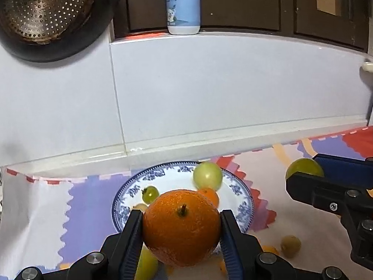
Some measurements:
Question: Please work out how wide the orange at (x=182, y=227) is. Reply in plain English.
Answer: To grasp the orange at (x=182, y=227), the gripper must open about 3.8 cm.

Question: Compare the depth of the orange at (x=182, y=227) and the patterned mat at (x=32, y=214). Which is farther? Reply in plain English.
Answer: Of the orange at (x=182, y=227) and the patterned mat at (x=32, y=214), the one sitting further away is the patterned mat.

Question: Can you estimate how far the patterned mat at (x=32, y=214) is from the orange at (x=182, y=227)? Reply in plain English.
Answer: A straight line from the orange at (x=182, y=227) to the patterned mat at (x=32, y=214) would be 36.7 cm long.

